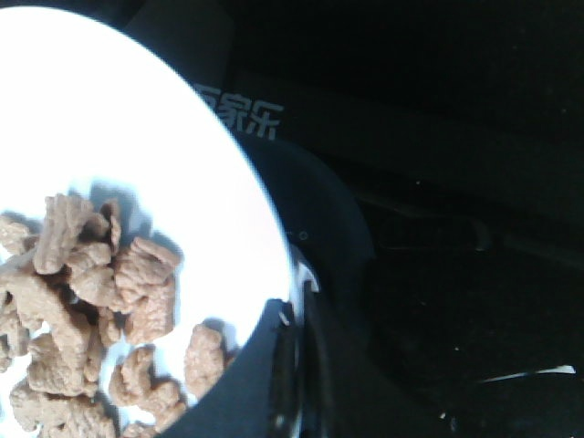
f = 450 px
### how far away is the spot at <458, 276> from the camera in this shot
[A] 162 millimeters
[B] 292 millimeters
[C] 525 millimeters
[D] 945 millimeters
A

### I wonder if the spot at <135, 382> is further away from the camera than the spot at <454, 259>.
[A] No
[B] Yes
A

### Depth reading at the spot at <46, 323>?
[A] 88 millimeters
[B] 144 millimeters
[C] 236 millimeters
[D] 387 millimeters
B

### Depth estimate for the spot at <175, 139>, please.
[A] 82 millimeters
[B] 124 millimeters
B

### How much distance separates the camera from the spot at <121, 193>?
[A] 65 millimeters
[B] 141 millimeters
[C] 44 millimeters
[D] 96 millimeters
B

